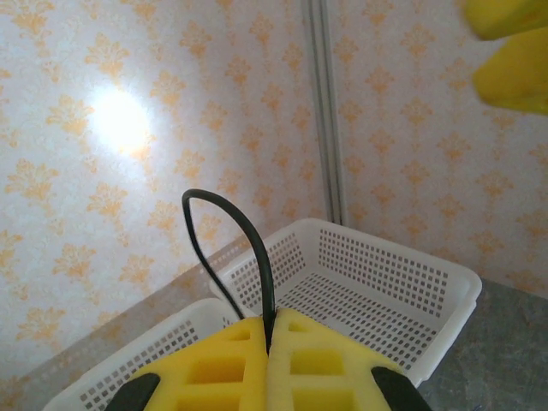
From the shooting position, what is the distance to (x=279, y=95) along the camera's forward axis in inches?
26.49

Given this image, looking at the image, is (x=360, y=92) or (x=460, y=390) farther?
(x=360, y=92)

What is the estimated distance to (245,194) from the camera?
666 millimetres

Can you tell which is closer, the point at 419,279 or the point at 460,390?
the point at 460,390

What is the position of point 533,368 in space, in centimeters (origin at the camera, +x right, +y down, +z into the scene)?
(35.3, 21.7, 44.8)

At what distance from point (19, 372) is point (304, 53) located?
72.0 cm

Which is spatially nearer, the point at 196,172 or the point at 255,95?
the point at 196,172

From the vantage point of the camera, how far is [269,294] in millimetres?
91

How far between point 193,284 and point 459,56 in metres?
0.60

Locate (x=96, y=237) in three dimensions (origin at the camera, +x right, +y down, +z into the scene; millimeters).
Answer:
(-251, 45, 484)

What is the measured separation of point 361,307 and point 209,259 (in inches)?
11.39

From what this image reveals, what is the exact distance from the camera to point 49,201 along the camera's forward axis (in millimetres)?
433

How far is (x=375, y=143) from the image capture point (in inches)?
28.36

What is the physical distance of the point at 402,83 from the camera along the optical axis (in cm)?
62.6

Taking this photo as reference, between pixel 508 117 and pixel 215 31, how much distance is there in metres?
0.49

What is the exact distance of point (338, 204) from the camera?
2.783ft

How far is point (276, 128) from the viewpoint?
0.69 m
